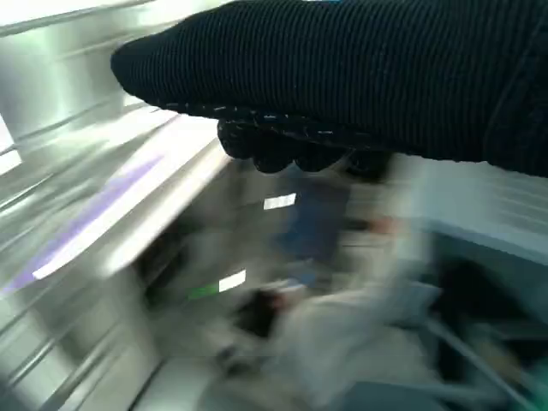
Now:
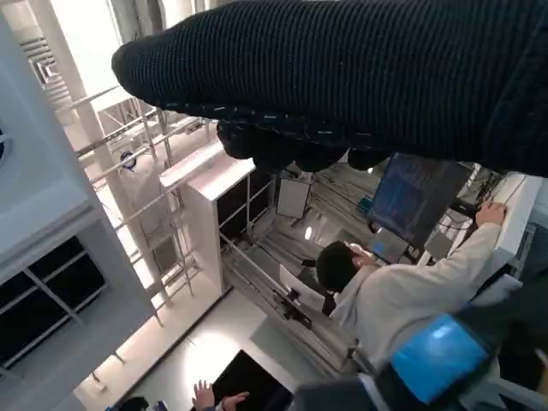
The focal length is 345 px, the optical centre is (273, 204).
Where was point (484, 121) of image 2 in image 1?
on the gripper
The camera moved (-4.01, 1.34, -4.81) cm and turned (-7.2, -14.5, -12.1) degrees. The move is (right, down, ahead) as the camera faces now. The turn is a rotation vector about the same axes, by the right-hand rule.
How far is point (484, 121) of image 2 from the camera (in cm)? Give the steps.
In image 1: it moves with the camera, so can't triangulate
Estimated depth: about 5.8 cm
